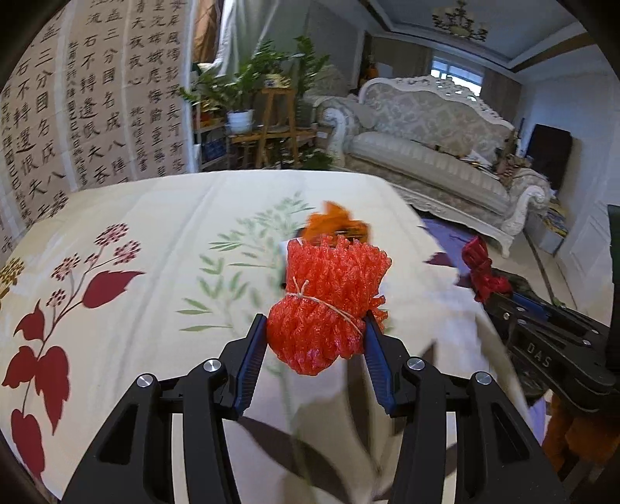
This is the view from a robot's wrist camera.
- the point at (148, 325) depth value: 0.161 meters
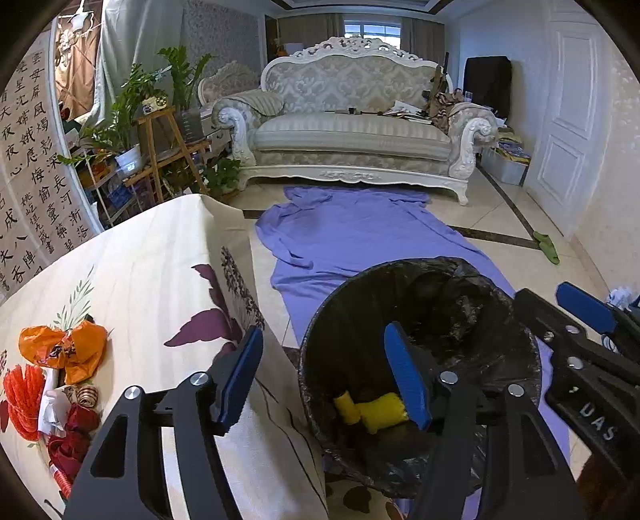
- the point at (477, 397) depth value: 0.060 meters
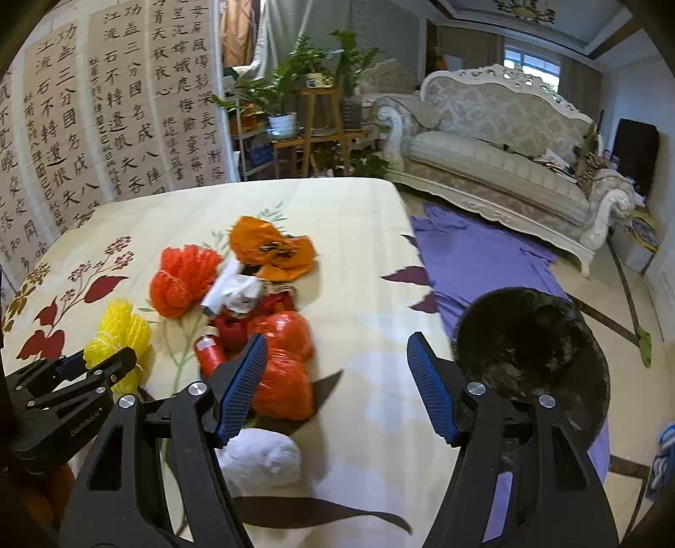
- the point at (451, 290) depth value: 1.070 meters
